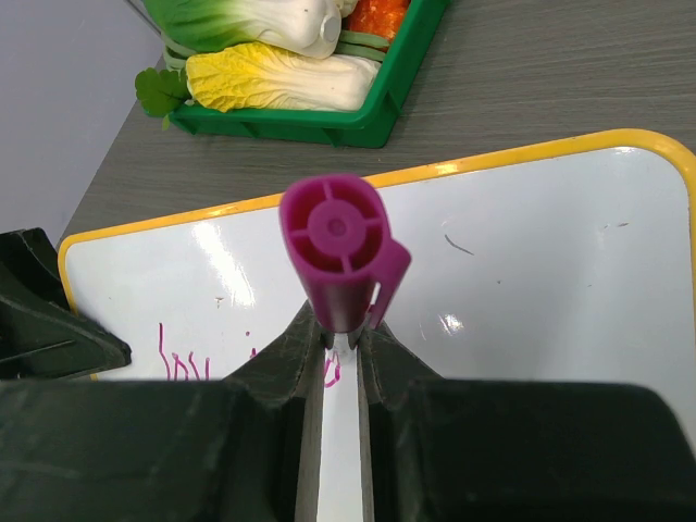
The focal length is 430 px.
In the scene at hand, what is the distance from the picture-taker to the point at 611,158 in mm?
137

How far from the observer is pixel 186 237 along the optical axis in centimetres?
22.9

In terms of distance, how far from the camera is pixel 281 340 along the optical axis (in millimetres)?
104

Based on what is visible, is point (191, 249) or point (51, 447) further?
point (191, 249)

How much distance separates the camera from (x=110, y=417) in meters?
0.033

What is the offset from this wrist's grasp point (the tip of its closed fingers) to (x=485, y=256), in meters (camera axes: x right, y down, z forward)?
(0.055, -0.020, 0.012)

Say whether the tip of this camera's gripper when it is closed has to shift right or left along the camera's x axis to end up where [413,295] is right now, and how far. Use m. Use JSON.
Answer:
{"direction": "right", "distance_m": 0.030}

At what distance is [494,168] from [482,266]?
37 mm

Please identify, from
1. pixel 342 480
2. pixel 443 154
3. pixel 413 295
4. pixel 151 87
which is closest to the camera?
pixel 413 295

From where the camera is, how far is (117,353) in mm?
271

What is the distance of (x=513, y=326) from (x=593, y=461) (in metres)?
0.140

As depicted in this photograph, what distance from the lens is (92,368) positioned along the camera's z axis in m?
0.275

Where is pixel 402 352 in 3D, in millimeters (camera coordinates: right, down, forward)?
(12, 21, 96)

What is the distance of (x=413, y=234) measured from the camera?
17.3 cm

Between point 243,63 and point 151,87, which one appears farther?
point 151,87

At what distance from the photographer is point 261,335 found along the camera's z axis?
221 millimetres

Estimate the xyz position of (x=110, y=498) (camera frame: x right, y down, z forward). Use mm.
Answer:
(-17, 16, 29)

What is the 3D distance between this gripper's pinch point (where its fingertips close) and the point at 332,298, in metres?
0.091

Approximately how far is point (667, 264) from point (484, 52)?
1.139ft

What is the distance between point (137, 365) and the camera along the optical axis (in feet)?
0.901

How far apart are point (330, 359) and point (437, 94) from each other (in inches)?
12.50

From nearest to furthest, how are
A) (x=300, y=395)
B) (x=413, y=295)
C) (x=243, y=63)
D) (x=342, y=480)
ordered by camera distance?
(x=300, y=395)
(x=413, y=295)
(x=342, y=480)
(x=243, y=63)

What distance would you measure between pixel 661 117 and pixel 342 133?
0.852 ft

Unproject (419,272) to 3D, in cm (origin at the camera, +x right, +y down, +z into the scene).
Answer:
(2.9, 0.5, 17.5)

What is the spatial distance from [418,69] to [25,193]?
61.6cm

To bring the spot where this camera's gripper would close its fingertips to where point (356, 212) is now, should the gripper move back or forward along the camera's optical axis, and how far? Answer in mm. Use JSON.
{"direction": "back", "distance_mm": 101}

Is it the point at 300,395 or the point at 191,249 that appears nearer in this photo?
the point at 300,395
